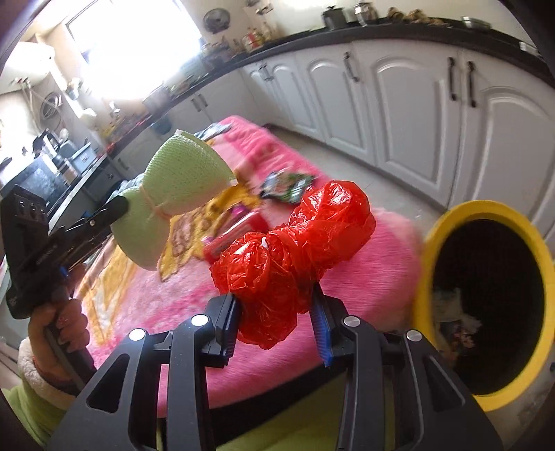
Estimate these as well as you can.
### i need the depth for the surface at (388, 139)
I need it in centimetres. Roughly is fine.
about 71 cm

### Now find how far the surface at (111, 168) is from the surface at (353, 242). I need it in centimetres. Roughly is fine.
about 188 cm

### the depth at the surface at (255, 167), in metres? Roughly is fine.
about 0.38 m

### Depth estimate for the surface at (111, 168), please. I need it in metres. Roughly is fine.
about 1.29 m

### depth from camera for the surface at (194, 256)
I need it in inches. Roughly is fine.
about 12 in

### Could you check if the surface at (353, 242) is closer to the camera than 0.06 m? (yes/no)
no

